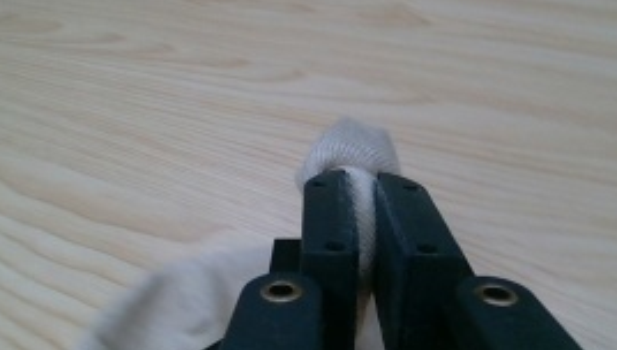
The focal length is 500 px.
### Measure the spot at pixel (496, 249) to the spot at pixel (277, 118), straight line. (Unit: inches) Round it.
4 in

### Measure the spot at pixel (507, 256) to the spot at pixel (323, 277), straight line. (Unit: inches) Round it.
5 in

### Measure the spot at pixel (8, 344) to the spot at pixel (459, 42), straight line. (Unit: inches) Round it.
9 in

### For this image, is the camera closer to the spot at pixel (323, 277) or not, when compared with the spot at pixel (452, 178)? Answer yes or no.
yes

### Compute the depth of the spot at pixel (8, 344) in camera coordinates. (Unit: inches) Round it.
7 in

